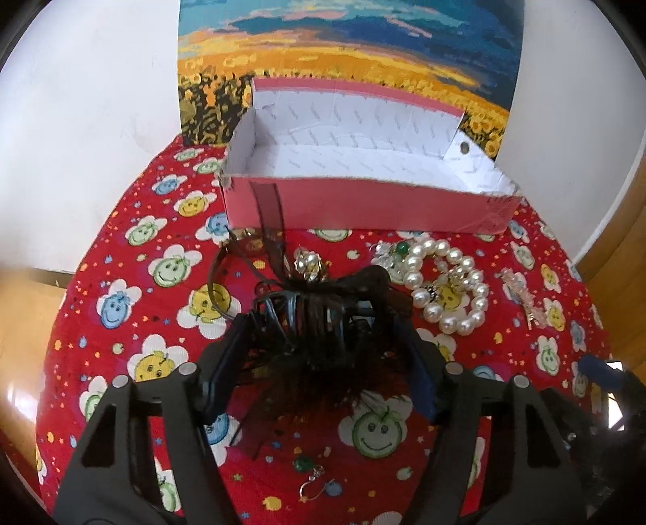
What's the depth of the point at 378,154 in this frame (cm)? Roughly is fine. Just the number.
29
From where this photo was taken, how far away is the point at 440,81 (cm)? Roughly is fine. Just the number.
24
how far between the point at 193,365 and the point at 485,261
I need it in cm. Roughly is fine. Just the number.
23
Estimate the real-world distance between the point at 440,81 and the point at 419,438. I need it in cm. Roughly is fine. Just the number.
38
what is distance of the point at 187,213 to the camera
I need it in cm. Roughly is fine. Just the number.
19
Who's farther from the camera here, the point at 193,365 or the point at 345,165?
point at 345,165
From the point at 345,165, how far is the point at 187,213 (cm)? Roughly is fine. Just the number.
17
